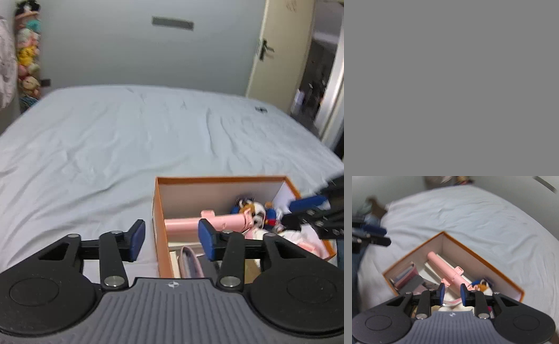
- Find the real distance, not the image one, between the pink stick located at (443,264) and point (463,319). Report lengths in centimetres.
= 26.0
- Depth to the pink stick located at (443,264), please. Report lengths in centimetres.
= 31.1
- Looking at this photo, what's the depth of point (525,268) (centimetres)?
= 40.5
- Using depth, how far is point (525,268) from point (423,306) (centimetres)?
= 47.9
